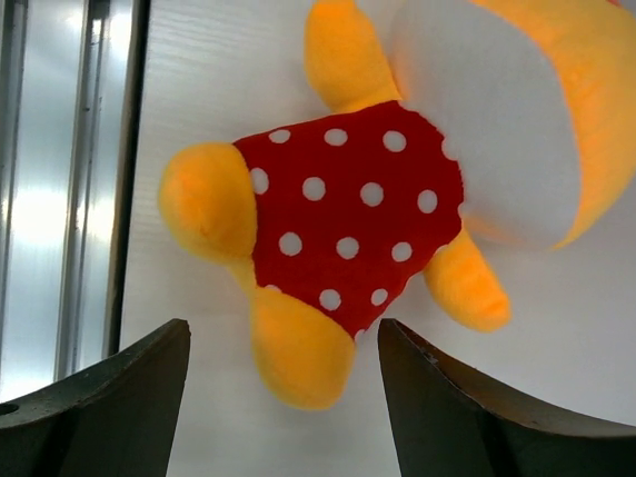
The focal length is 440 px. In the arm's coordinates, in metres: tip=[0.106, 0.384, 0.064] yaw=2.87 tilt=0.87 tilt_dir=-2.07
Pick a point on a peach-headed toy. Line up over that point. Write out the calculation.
Peach-headed toy: pixel (500, 125)
Going straight down, the gripper lands at: (283, 329)
Error right in the picture ≈ 0.065 m
Error up in the picture ≈ 0.068 m
Picture right, in the arm's axes = (cos(yaw), sin(yaw)) = (cos(2.87), sin(2.87)) = (-0.963, 0.268)
Picture up, in the arm's axes = (-sin(yaw), cos(yaw)) = (-0.268, -0.963)
Move = error right × picture right + error up × picture up = 0.065 × (-0.963, 0.268) + 0.068 × (-0.268, -0.963) = (-0.081, -0.048) m
Target = tip + move = (0.106, 0.384) + (-0.081, -0.048) = (0.025, 0.336) m
Distance to move = √((-0.081)² + (-0.048)²) = 0.094 m
Already lined up (within 0.02 m)? 0.094 ≥ 0.02, so no
